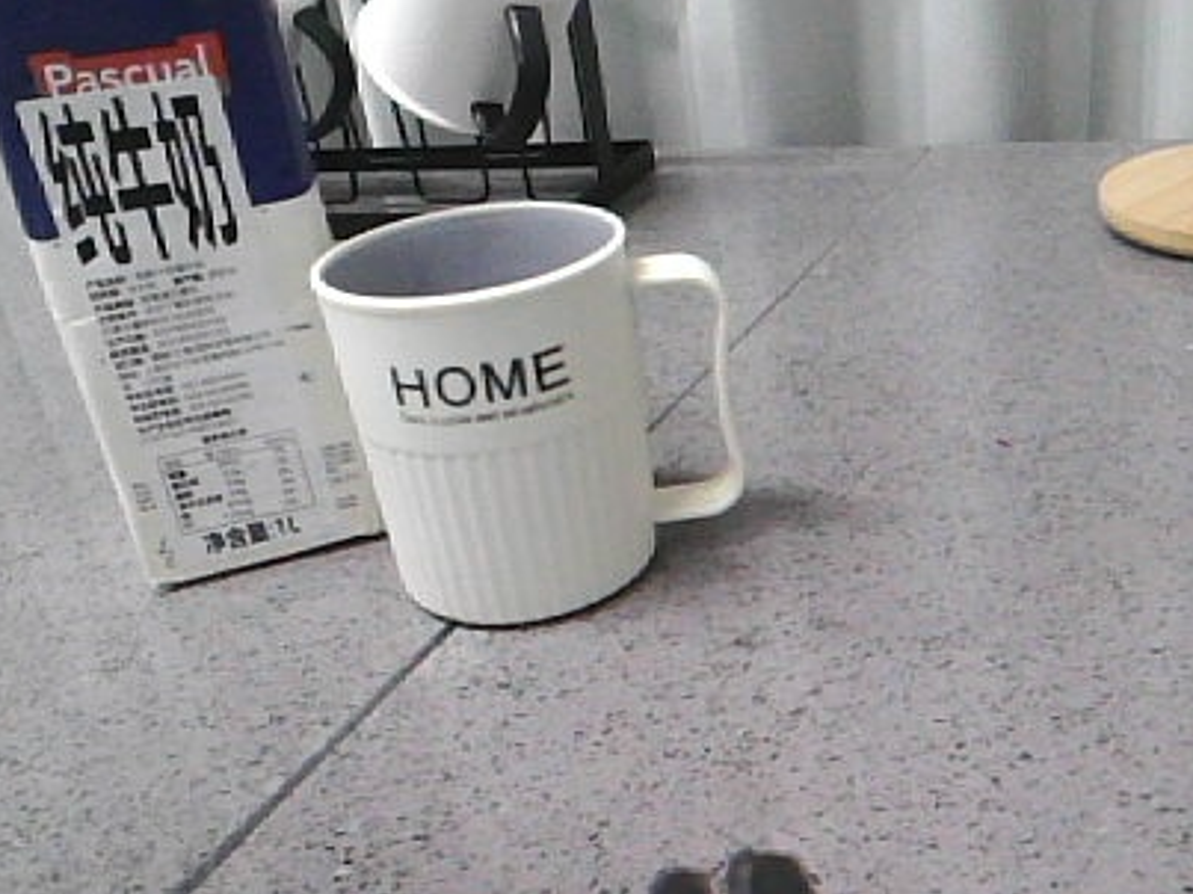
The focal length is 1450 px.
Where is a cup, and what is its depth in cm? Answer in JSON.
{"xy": [525, 415], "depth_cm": 36.5}
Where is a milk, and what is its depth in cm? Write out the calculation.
Position in the image: (152, 241)
Edges: (34, 255), (318, 186)
Span in pixels = sqrt((318 - 34)^2 + (255 - 186)^2) = 292 px
Actual span: about 7.6 cm
Depth = focal length * actual span / span in pixels = 1450 * 7.6 / 292 = 37.7 cm
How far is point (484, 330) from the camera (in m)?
0.35
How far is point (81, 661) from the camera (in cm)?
41.1
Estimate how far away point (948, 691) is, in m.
0.35
